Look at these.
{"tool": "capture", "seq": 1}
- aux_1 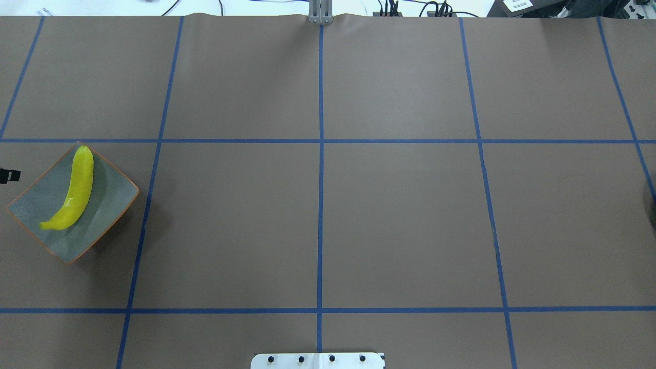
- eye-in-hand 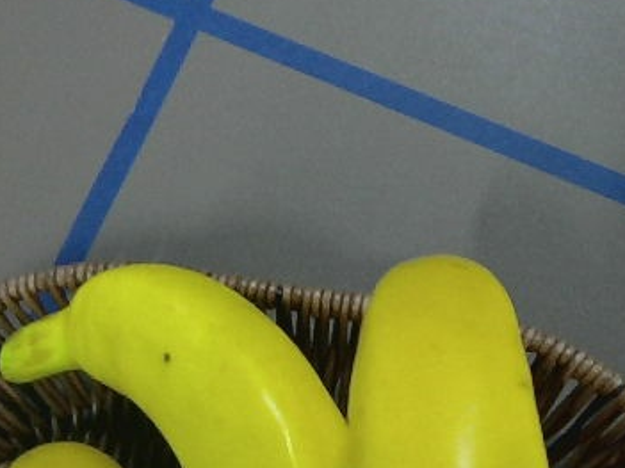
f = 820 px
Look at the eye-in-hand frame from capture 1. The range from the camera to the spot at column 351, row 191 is 11.9 in.
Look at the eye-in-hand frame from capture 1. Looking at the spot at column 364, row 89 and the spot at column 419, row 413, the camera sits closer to the spot at column 419, row 413.
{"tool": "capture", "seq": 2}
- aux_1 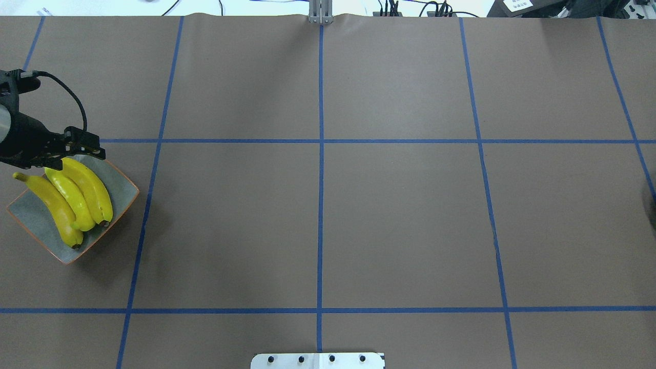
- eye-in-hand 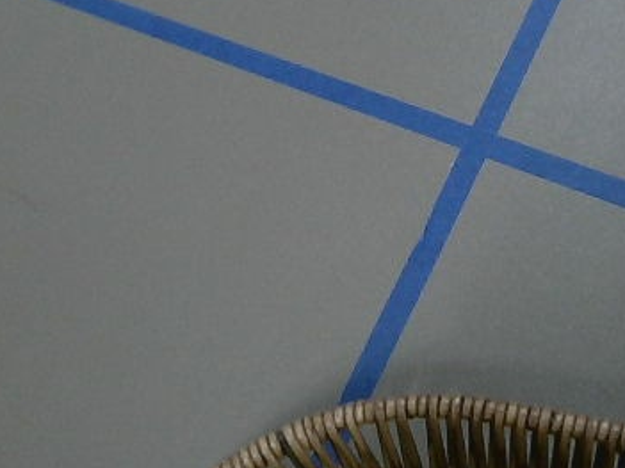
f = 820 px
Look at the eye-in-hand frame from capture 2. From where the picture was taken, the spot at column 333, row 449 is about 10.0 in away.
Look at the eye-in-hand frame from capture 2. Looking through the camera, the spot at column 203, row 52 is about 13.7 in away.
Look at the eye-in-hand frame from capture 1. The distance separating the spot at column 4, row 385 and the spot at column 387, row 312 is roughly 6.2 in.
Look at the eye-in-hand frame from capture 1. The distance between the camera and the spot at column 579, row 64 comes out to 11.7 in.
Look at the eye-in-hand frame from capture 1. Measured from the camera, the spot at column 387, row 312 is 6.6 in away.
